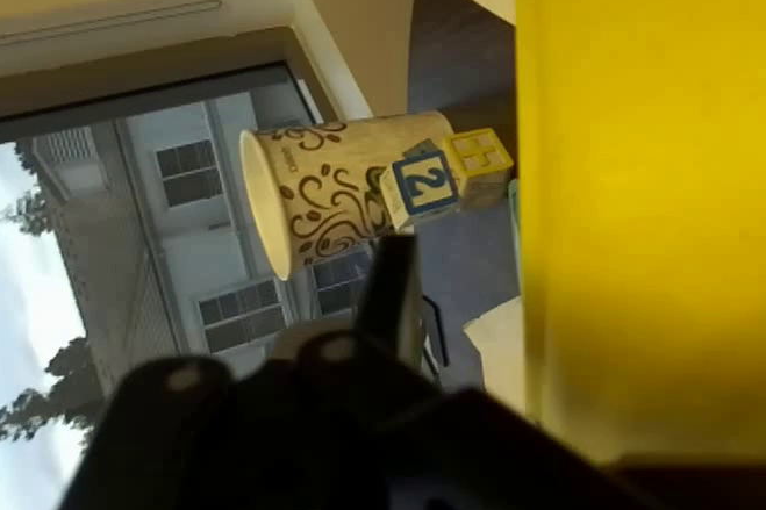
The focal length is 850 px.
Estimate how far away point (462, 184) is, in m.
0.439
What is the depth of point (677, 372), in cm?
13.6
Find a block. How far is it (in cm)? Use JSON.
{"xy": [419, 192], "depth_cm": 43.7}
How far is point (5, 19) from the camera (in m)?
1.296
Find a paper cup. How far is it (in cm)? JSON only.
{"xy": [310, 166], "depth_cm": 45.7}
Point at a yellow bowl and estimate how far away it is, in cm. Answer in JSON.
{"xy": [765, 186], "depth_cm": 12.8}
